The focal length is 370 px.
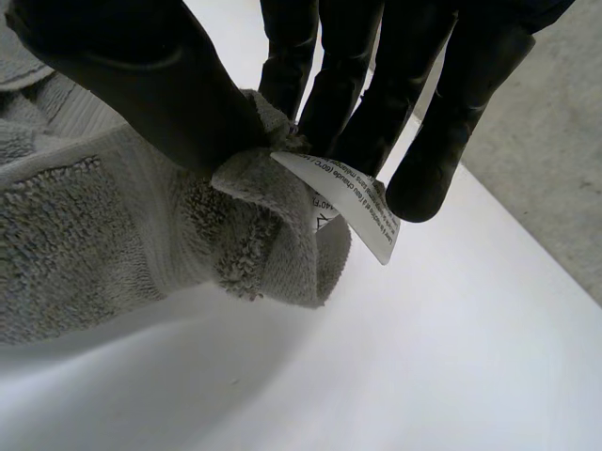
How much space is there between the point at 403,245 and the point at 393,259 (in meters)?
0.030

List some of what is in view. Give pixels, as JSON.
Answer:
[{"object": "white care label", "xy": [354, 203]}, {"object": "towel", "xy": [113, 216]}]

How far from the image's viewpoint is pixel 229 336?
0.235m

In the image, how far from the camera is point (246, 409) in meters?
0.214

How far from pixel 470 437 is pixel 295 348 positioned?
0.515 ft

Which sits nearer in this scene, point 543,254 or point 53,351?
point 53,351

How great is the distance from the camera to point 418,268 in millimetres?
376

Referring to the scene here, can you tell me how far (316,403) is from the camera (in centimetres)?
23.7

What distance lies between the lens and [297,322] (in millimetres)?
267

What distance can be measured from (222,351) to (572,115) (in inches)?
22.53

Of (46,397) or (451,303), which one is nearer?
(46,397)

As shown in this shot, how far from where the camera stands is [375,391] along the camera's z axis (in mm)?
265

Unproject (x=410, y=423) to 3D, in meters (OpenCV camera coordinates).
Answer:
(0.081, 0.144, 0.264)

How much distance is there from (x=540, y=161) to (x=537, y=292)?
0.209 m

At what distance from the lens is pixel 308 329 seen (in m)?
0.268

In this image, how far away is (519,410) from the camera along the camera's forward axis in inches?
12.87

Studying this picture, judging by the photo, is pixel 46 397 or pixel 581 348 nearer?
pixel 46 397

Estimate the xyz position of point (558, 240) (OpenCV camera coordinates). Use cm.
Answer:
(41.2, 2.8, 58.1)
